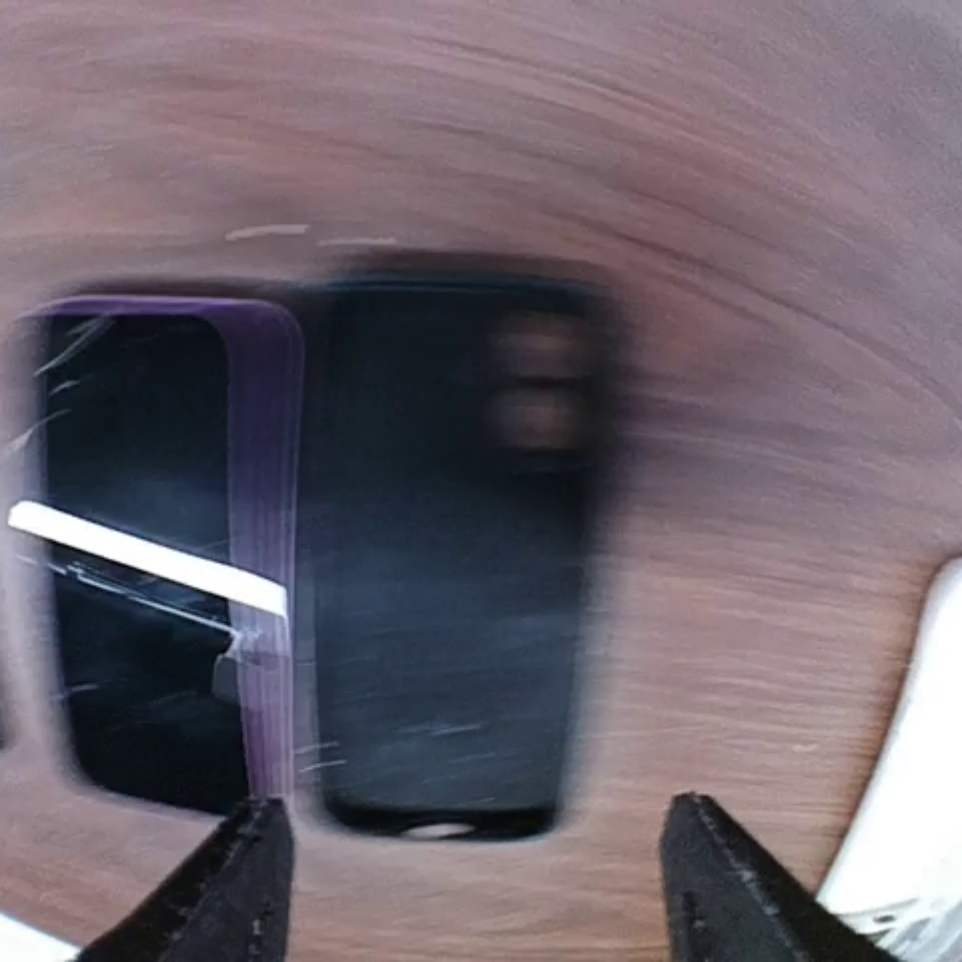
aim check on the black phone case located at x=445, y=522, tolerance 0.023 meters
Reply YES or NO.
YES.
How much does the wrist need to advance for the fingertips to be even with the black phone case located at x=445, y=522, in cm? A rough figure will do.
9 centimeters.
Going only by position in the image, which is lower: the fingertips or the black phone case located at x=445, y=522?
The fingertips.
